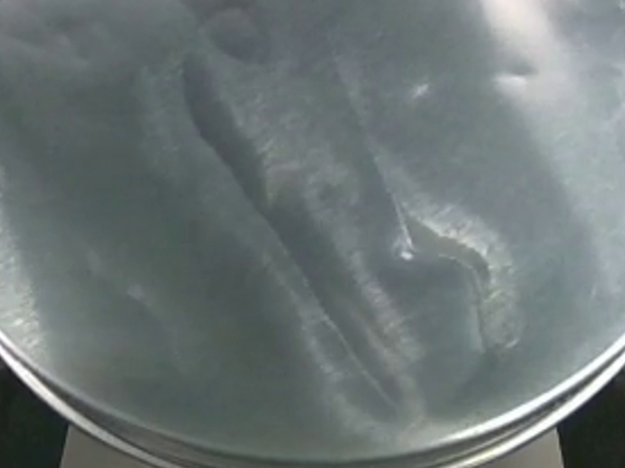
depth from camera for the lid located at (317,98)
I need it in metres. About 0.082 metres
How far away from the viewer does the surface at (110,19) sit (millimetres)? About 85 millimetres
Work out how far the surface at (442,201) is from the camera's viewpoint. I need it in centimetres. About 7.9 centimetres
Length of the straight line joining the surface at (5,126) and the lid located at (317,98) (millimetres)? About 29 millimetres
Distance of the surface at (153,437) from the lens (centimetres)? About 7.5 centimetres
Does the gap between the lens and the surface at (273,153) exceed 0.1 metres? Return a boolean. False
